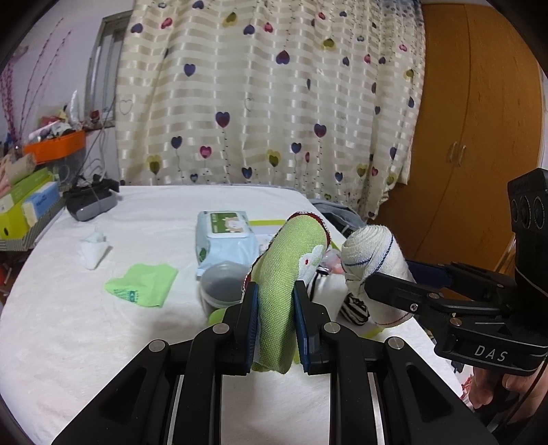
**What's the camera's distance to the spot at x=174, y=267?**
~31.9 cm.

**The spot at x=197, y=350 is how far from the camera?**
~6.4 cm.

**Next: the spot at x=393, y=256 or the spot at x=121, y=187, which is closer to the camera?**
The spot at x=393, y=256.

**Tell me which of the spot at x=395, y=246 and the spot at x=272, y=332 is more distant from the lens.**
The spot at x=395, y=246.

